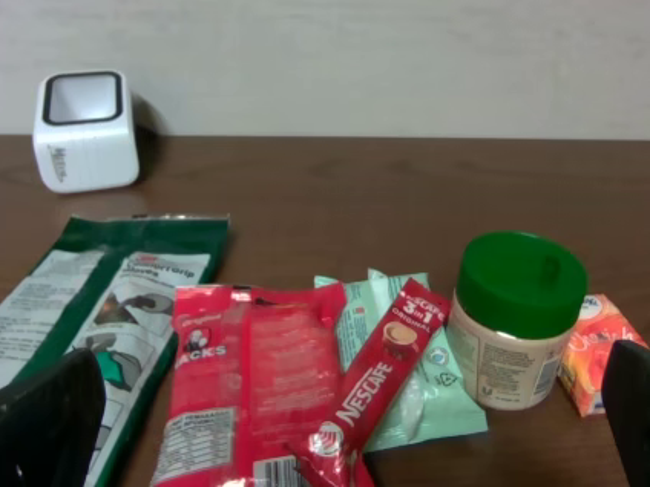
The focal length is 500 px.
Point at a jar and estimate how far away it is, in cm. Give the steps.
Location: (521, 287)
Opposite edges: (454, 302), (567, 339)
Size in the image = √((567 - 454)² + (339 - 302)²) = 119 px
Real size ≈ 6.0 cm
Depth = focal length · real size / size in the image = 500 · 6.0 / 119 = 25.2 cm
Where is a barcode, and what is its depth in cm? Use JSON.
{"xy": [549, 371], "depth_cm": 26.9}
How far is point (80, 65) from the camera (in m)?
0.56
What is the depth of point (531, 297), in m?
0.24
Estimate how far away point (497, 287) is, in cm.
25.0
